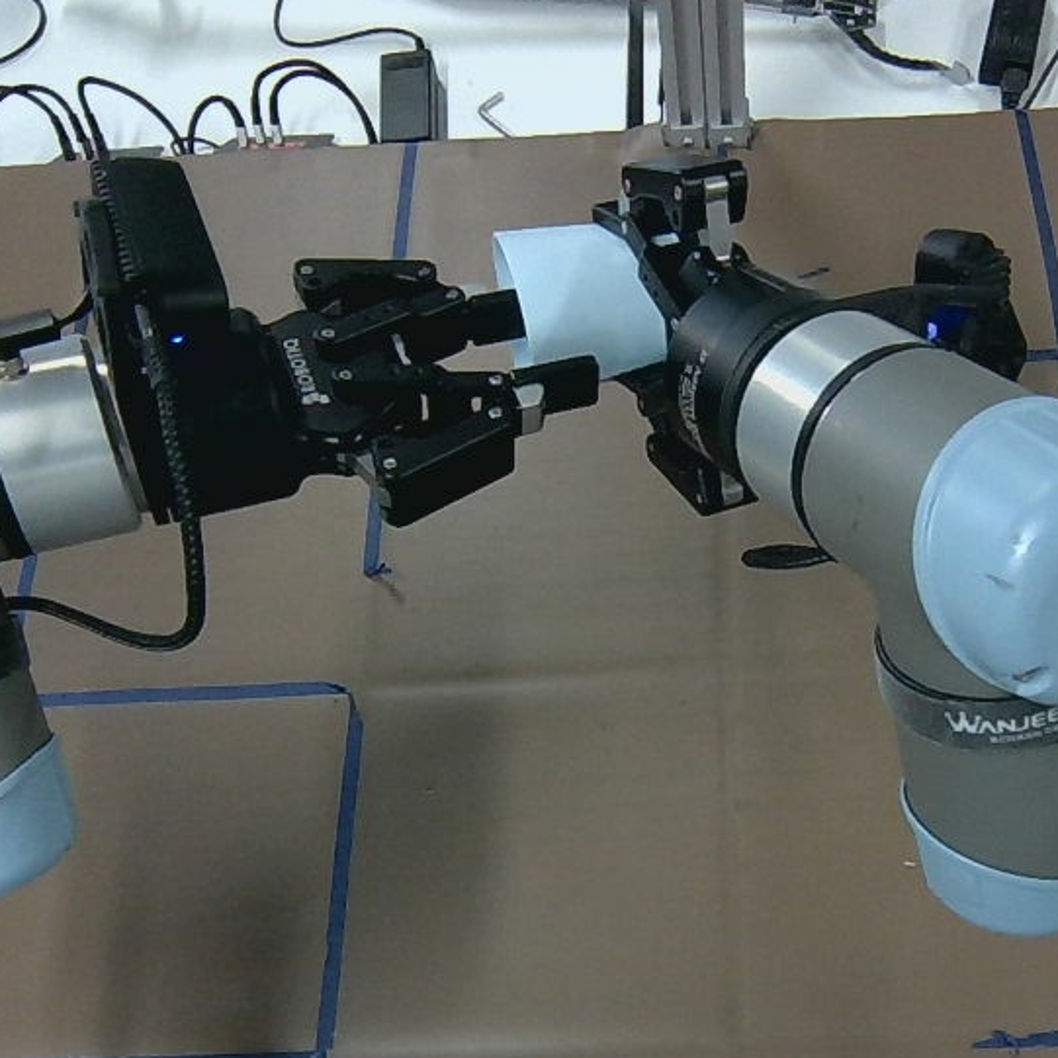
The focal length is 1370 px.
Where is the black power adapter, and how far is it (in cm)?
(411, 94), 120.9 cm
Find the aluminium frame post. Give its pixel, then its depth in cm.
(705, 104), 103.4 cm
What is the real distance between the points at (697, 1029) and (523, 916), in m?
0.13
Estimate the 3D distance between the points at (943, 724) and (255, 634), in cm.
61.8
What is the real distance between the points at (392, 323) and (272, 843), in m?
0.42
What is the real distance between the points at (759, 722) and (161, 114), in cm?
81.0
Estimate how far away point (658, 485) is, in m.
0.95
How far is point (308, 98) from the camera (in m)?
1.23
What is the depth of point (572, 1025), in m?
0.80
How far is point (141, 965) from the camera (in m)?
0.83
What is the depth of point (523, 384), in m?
0.55
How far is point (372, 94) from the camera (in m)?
1.21
